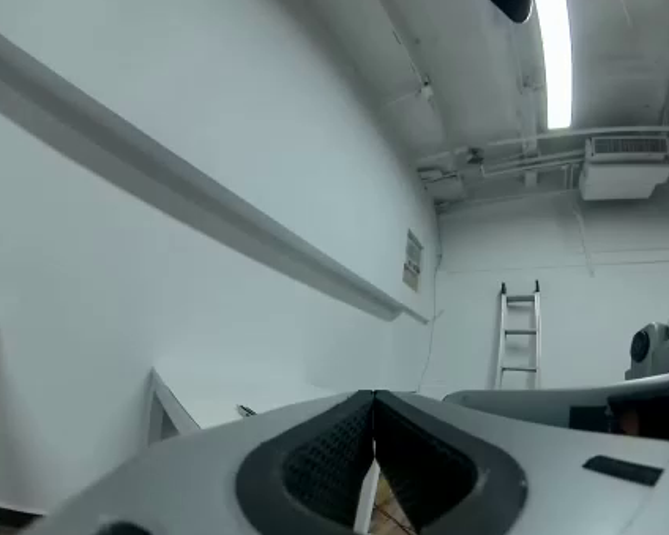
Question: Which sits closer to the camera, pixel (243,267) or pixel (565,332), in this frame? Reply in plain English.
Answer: In this photo, of pixel (243,267) and pixel (565,332), the one closer to the camera is pixel (243,267).

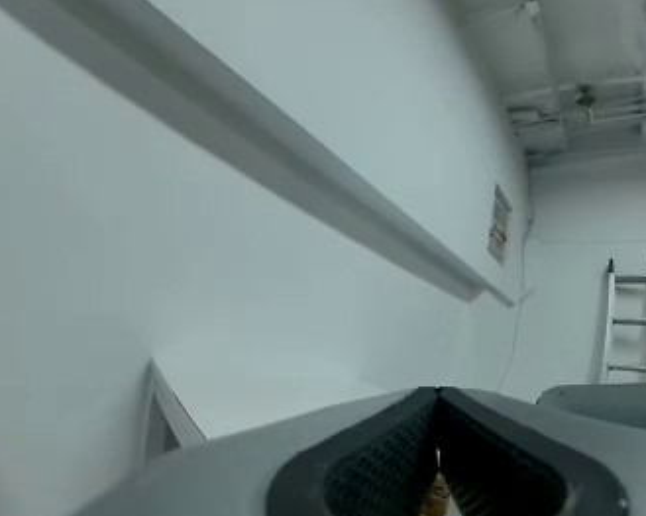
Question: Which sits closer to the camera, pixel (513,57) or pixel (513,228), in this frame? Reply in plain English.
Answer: In this photo, of pixel (513,57) and pixel (513,228), the one closer to the camera is pixel (513,57).

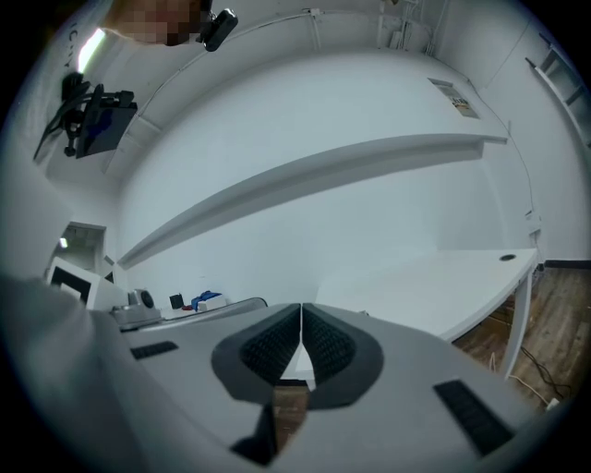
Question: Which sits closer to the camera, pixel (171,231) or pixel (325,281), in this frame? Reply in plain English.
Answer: In this photo, of pixel (171,231) and pixel (325,281), the one closer to the camera is pixel (325,281).

